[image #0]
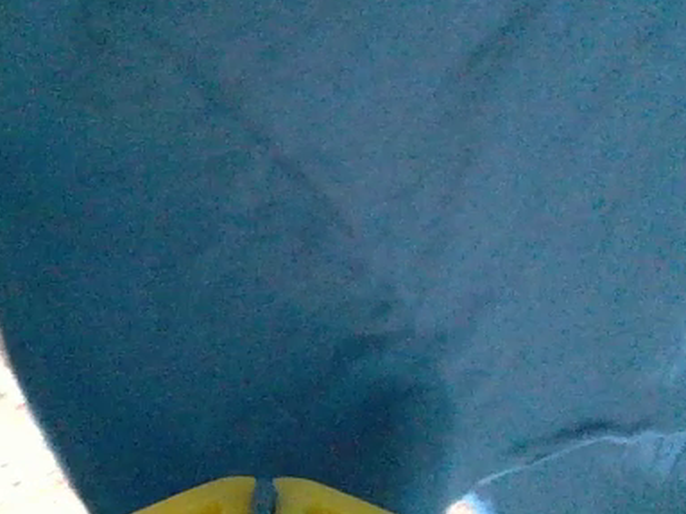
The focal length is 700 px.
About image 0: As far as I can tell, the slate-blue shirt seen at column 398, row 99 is 19.1 centimetres from the camera.
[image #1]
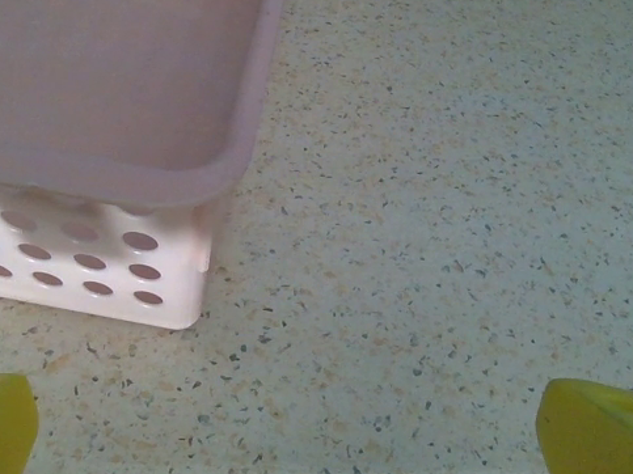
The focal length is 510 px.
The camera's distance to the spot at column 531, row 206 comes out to 24.1 centimetres.
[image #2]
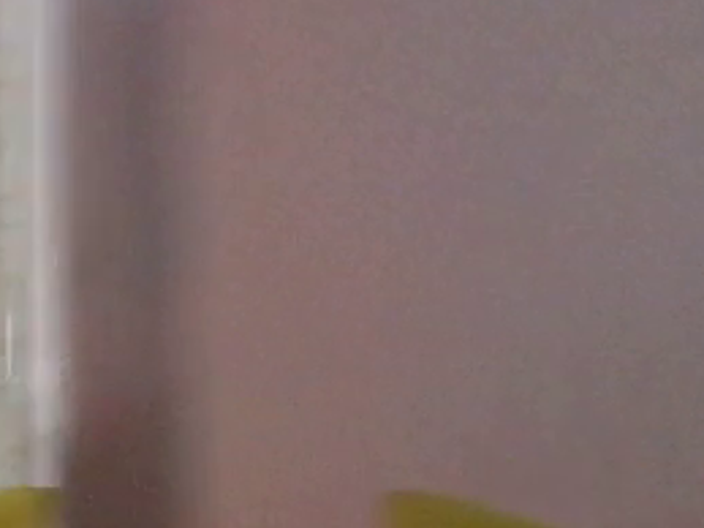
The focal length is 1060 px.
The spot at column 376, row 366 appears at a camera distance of 18.5 centimetres.
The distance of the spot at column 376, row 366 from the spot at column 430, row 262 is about 2.0 centimetres.
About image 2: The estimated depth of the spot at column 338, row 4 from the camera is 17.1 centimetres.
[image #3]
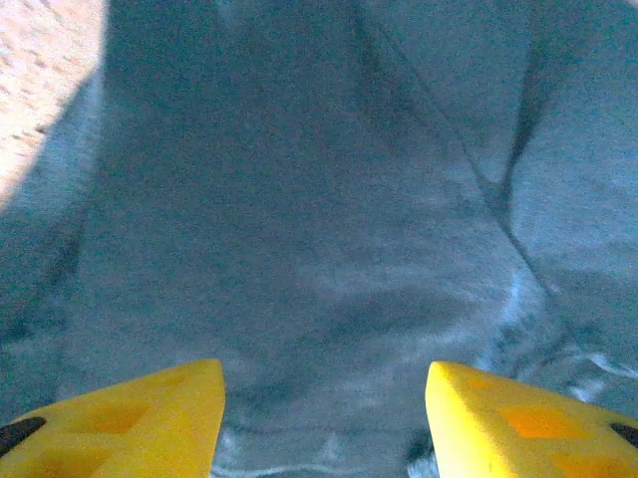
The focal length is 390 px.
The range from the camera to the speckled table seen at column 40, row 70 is 12.5 centimetres.
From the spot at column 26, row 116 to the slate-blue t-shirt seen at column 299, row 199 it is 9.6 centimetres.
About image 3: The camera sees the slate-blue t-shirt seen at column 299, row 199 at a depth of 14.4 centimetres.
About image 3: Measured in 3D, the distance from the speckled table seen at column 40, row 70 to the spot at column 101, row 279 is 7.4 centimetres.
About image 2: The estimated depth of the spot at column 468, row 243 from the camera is 19.0 centimetres.
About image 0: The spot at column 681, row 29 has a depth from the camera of 25.2 centimetres.
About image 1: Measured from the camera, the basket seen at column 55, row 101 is 21.9 centimetres away.
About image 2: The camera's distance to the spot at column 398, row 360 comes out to 18.7 centimetres.
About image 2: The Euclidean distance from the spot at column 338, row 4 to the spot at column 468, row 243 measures 4.8 centimetres.
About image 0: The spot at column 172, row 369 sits 18.2 centimetres from the camera.
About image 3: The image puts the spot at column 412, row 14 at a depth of 12.8 centimetres.
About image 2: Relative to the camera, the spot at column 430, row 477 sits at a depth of 19.4 centimetres.
